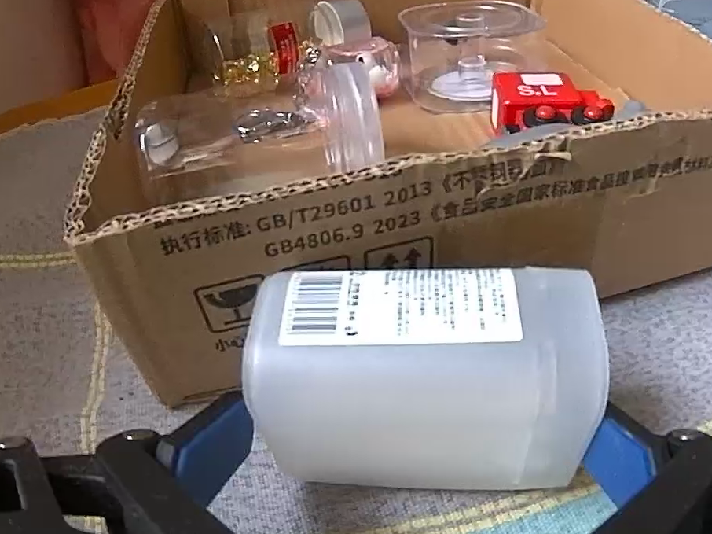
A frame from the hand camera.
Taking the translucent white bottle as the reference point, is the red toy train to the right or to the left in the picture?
Right
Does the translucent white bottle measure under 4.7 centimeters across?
No
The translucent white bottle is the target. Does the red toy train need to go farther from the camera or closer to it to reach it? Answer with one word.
Closer
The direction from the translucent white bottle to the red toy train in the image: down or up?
Up
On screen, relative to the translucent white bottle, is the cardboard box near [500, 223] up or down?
Up
